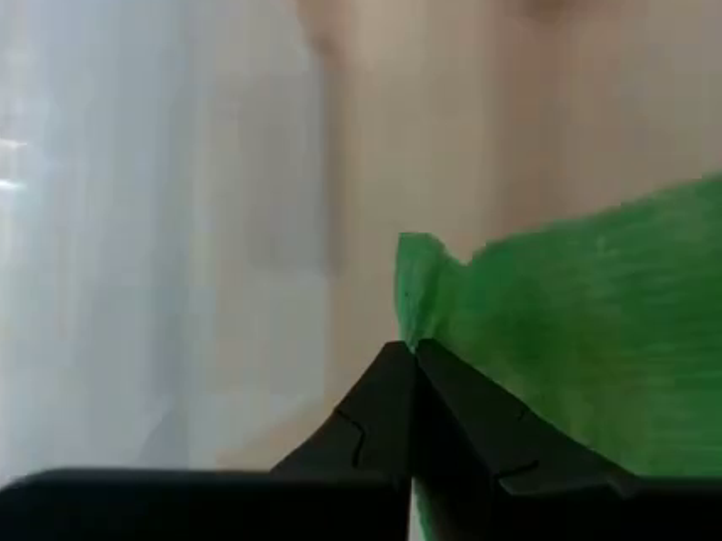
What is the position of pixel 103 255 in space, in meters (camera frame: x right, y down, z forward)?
(-0.117, -0.007, 0.246)

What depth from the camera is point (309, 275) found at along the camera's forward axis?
0.732ft

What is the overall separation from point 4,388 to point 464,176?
22.9cm

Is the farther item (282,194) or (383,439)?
(282,194)

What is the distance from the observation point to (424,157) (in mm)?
218

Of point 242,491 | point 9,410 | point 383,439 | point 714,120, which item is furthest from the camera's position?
point 9,410

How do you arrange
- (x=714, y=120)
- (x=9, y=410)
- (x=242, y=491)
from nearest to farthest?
(x=242, y=491)
(x=714, y=120)
(x=9, y=410)

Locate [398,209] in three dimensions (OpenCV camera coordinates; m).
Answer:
(0.015, -0.024, 0.218)

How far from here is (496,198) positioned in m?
0.210

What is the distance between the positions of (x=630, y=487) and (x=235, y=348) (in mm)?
204

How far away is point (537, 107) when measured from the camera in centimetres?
21.1

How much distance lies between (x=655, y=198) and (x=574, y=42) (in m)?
0.068

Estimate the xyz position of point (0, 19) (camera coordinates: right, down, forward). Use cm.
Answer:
(-18.6, -13.0, 27.7)

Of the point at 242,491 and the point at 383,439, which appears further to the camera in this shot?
the point at 383,439

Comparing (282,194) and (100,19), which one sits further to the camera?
(100,19)

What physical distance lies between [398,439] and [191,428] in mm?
183

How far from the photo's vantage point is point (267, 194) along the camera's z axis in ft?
0.760

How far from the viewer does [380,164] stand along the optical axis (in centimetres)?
22.2

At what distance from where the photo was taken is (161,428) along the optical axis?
23.0 cm

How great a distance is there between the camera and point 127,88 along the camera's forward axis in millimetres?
254

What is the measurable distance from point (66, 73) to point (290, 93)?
0.119 meters

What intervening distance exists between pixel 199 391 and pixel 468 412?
0.178 meters

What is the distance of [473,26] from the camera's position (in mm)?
220
